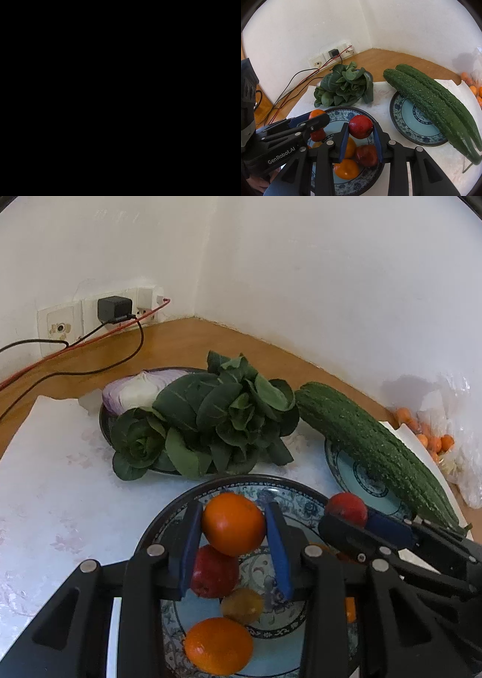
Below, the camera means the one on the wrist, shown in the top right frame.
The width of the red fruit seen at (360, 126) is 3 cm.
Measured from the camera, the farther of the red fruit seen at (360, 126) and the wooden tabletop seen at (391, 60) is the wooden tabletop.
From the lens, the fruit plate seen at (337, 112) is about 19 cm away.
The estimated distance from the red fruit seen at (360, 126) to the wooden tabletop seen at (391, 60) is 36 cm.
